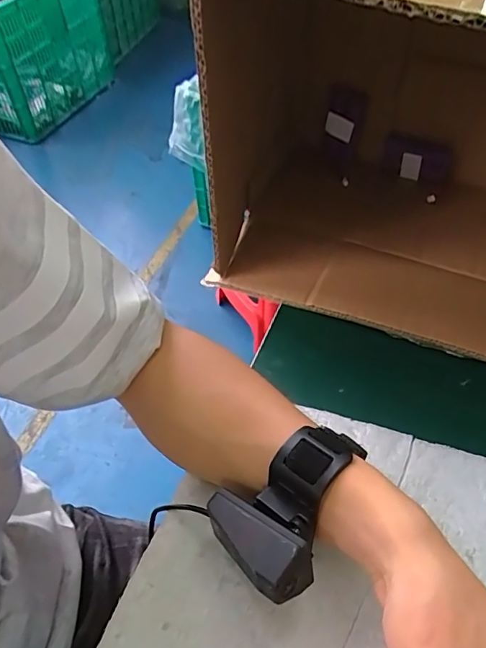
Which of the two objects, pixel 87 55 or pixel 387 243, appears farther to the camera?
pixel 87 55

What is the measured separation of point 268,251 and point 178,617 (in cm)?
35.1

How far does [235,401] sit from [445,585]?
154 millimetres

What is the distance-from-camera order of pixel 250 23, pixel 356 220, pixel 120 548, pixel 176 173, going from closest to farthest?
pixel 120 548, pixel 356 220, pixel 250 23, pixel 176 173

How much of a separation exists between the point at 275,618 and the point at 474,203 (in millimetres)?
466

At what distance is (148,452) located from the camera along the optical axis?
1182mm

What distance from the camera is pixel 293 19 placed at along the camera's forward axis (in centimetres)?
58.2

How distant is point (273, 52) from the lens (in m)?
0.638

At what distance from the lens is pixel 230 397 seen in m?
0.289

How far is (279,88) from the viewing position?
2.203 feet

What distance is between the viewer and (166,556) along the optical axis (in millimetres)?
273

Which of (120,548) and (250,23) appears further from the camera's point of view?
(250,23)

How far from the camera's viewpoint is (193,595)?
9.89 inches

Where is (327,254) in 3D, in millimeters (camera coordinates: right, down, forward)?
(86, -57, 494)

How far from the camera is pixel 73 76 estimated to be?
228.9 cm

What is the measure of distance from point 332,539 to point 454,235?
36.9cm

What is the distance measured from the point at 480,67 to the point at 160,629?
57.4cm

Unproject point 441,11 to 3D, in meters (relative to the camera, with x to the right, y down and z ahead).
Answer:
(0.101, -0.145, 0.275)

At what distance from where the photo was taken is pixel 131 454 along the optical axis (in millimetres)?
1180

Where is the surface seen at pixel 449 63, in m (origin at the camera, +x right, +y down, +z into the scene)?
(0.209, -0.239, 0.533)

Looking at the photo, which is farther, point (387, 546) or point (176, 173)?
point (176, 173)

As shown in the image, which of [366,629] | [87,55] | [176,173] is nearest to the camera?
[366,629]

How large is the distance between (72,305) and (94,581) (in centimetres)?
31.9
